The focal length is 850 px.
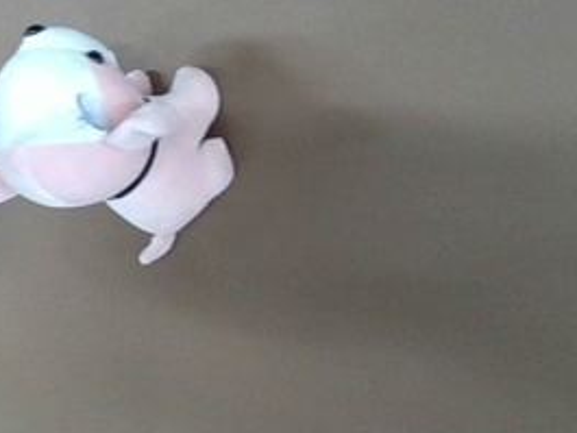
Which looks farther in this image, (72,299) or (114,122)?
(72,299)

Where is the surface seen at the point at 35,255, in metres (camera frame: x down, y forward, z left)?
(0.035, 0.726, 0.224)

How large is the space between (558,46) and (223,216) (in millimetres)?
258

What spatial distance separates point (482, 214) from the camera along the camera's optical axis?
558 millimetres

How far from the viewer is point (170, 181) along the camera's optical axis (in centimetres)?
57.3

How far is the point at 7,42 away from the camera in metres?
0.686

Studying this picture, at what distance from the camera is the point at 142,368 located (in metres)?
0.702

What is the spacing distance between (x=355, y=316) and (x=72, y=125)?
0.816 feet

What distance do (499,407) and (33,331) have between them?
40.6cm

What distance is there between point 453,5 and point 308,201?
163mm

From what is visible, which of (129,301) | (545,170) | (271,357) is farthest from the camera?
(129,301)

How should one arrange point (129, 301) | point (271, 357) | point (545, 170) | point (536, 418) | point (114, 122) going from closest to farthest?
point (114, 122) → point (545, 170) → point (536, 418) → point (271, 357) → point (129, 301)

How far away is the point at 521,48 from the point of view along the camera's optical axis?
1.724ft

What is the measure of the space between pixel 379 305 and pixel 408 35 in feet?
0.604

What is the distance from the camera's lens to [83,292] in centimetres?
71.2

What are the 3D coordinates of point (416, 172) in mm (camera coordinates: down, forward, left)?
(-29, 569, -82)

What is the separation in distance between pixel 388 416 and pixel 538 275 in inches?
5.91

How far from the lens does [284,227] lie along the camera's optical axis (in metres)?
0.617

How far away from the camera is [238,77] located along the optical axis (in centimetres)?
60.5

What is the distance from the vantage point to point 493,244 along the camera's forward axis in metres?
0.559

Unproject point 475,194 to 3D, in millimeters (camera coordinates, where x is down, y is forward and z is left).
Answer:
(-14, 556, -116)

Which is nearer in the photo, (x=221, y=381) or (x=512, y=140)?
(x=512, y=140)

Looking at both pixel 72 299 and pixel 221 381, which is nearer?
pixel 221 381
